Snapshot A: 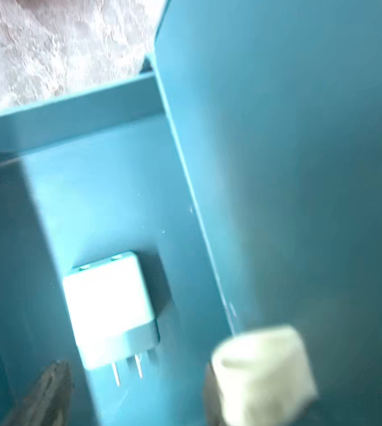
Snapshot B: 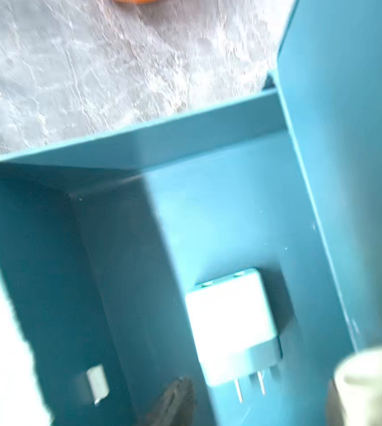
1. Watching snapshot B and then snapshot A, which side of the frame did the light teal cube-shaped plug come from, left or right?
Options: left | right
right
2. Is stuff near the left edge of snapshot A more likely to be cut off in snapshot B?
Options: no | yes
no
